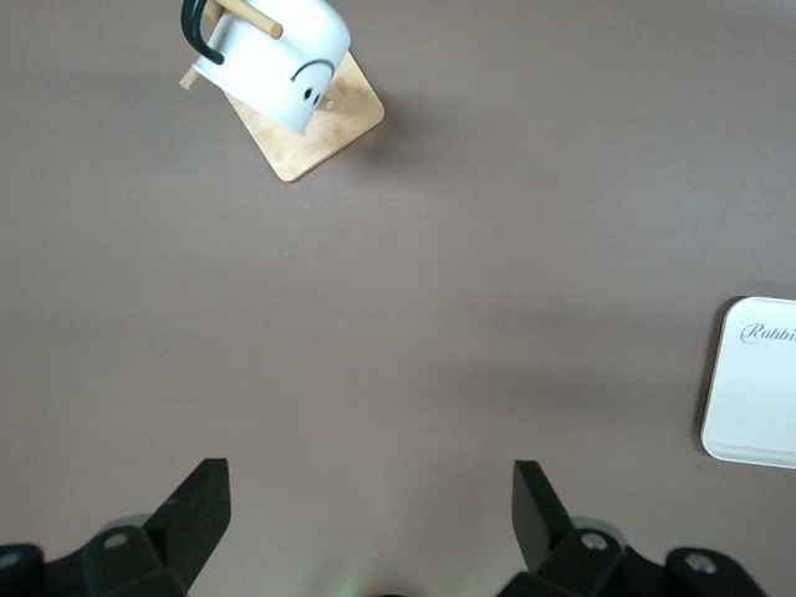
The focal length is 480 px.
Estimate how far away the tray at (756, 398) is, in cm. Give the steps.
Real span ~ 22.2 cm
Opposite edges: (747, 297), (747, 463)
Span in pixels = 463 - 297 = 166 px
Depth = focal length * real span / span in pixels = 480 * 22.2 / 166 = 64.2 cm
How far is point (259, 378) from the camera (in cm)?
67.0
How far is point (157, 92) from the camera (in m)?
0.625
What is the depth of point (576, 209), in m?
0.613
